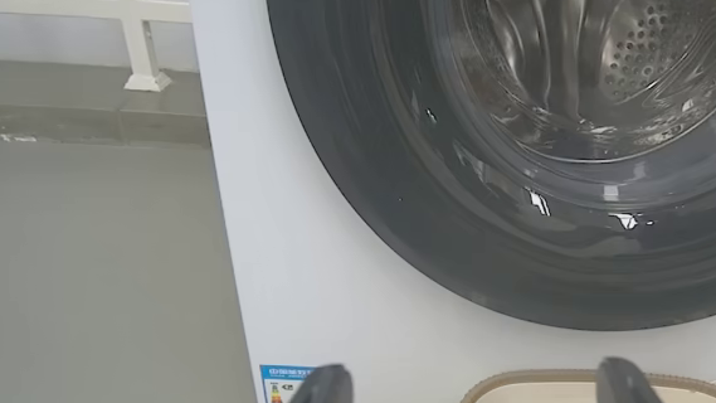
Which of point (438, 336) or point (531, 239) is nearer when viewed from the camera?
point (531, 239)

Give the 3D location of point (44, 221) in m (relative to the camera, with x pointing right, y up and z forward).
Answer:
(-0.445, -0.033, 1.013)

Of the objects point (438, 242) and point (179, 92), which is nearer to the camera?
point (438, 242)

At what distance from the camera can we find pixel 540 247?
1.484 feet

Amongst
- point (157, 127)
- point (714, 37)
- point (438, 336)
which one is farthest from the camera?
point (157, 127)

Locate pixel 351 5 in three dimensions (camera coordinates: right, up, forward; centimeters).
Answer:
(-0.2, 11.4, 39.0)

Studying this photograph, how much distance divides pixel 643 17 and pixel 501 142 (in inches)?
5.39

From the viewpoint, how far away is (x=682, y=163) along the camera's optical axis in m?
0.459

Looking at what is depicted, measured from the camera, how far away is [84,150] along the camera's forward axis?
1214mm

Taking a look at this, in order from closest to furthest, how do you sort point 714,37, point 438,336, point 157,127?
point 714,37, point 438,336, point 157,127

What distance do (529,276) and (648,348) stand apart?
171mm

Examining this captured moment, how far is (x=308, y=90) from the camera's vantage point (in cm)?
40.6

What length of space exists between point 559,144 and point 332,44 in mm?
191

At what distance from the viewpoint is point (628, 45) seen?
1.470 ft

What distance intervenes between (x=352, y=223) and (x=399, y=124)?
9.7 centimetres

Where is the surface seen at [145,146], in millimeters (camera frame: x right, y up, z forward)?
(-354, 88, 1180)

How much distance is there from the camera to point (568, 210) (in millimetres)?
462

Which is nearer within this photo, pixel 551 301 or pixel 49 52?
pixel 551 301

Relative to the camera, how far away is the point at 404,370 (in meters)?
0.551

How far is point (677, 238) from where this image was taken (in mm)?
442

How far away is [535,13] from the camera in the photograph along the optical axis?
445mm

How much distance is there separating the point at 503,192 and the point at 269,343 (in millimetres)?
238

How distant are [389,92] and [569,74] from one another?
0.480 feet
